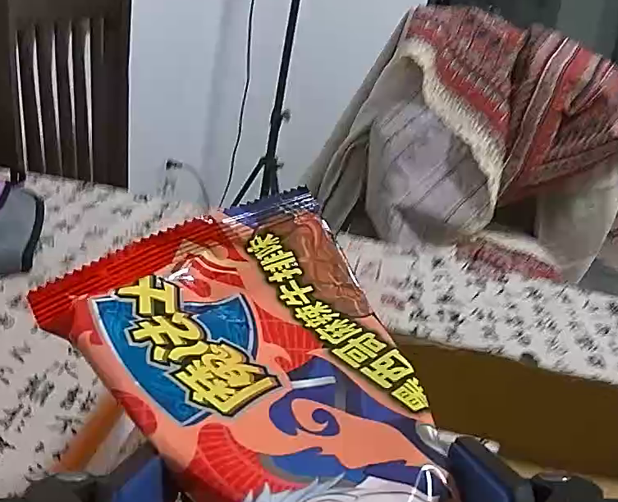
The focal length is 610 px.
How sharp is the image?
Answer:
Slightly soft and grainy
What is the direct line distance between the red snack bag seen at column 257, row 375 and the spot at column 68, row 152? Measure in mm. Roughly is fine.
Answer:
876 mm
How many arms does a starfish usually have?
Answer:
Most starfish have five arms.
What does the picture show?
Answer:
A gripper holds a colourful snack bag with yellow Chinese lettering above a table with a patterned cloth, with a woven fabric draped in the background.
